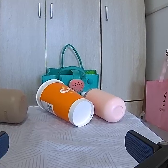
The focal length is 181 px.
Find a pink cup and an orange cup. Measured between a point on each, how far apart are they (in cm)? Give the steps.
Pink cup: pixel (106, 105), depth ~ 38.2 cm
Orange cup: pixel (64, 105), depth ~ 37.7 cm
Offset across the image ~ 9.1 cm
Depth offset = 38.2 - 37.7 = 0.5 cm
Distance = sqrt(offset across the image**2 + depth offset**2) = sqrt(9.1**2 + 0.5**2) = 9.1 cm
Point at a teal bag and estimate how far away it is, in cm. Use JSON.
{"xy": [70, 76], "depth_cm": 91.2}
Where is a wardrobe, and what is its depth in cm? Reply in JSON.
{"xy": [66, 20], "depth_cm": 104.5}
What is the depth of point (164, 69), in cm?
90.6
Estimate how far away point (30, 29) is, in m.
1.024
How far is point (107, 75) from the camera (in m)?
1.158
